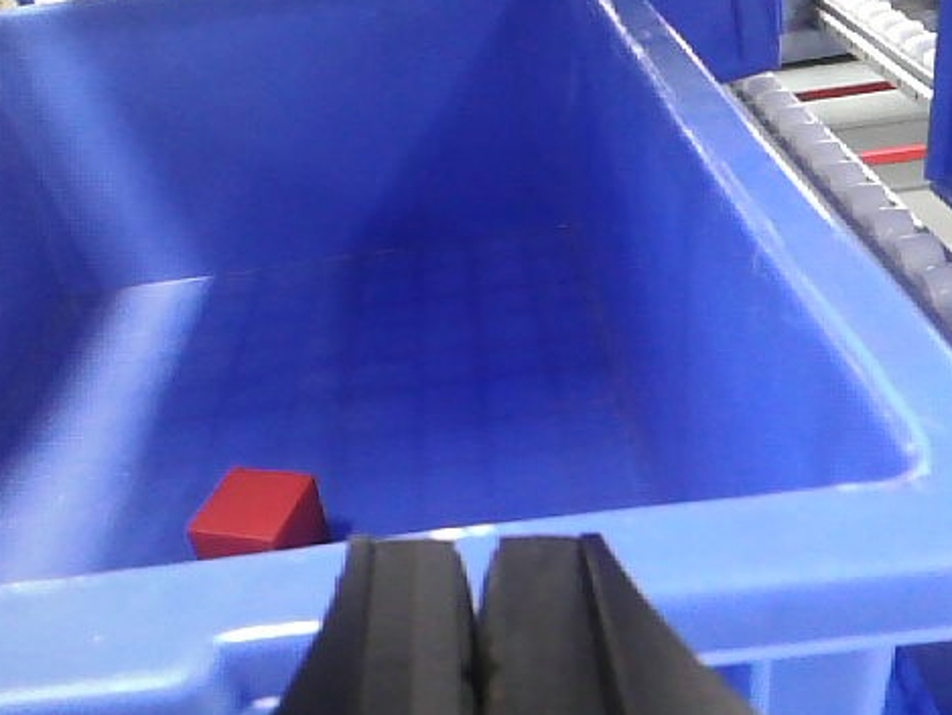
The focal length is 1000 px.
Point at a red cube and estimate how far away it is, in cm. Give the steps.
Position in the image: (258, 508)
Edge pixels: (195, 516), (320, 500)
Apparent span = sqrt((320 - 195)**2 + (516 - 500)**2) = 126 px
Physical span ~ 4.5 cm
Depth = focal length * physical span / apparent span = 1000 * 4.5 / 126 = 35.7 cm
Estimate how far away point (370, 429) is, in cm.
45.7
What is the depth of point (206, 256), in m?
0.61
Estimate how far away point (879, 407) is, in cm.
17.2
